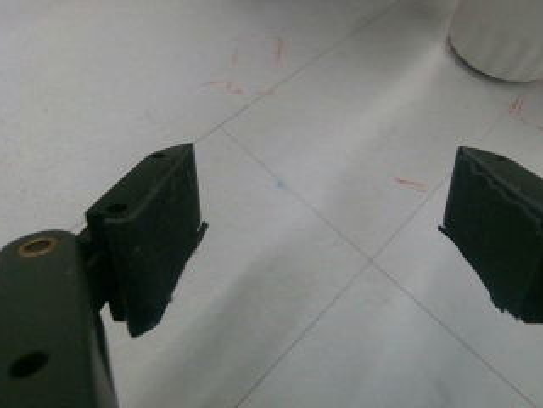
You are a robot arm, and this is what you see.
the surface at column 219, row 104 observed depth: 18.2 cm
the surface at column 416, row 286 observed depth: 13.8 cm
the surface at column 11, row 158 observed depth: 16.8 cm
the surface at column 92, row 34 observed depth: 20.7 cm
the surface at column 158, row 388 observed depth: 12.4 cm
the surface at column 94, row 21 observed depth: 21.2 cm
